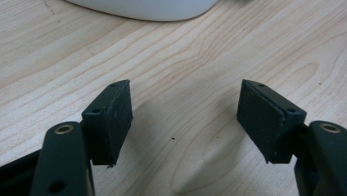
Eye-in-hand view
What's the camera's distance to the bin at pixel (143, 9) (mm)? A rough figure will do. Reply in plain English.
About 131 millimeters.
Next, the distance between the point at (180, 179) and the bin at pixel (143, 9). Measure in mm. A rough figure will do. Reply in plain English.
I'd say 118 millimeters.
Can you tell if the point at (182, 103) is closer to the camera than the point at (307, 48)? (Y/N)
Y
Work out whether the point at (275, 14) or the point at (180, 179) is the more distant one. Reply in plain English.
The point at (275, 14), I'd say.
